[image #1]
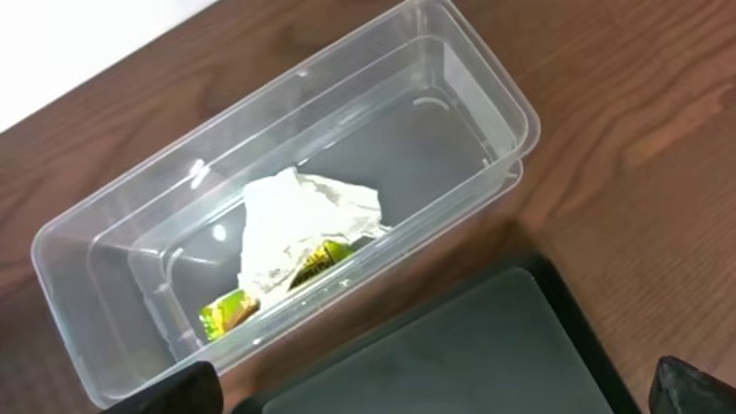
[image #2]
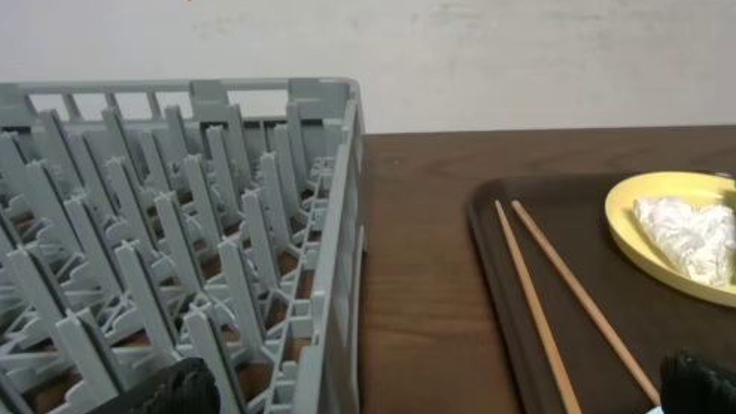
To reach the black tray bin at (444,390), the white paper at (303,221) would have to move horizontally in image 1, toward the right.
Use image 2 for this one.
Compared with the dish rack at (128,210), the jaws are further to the right in the image.
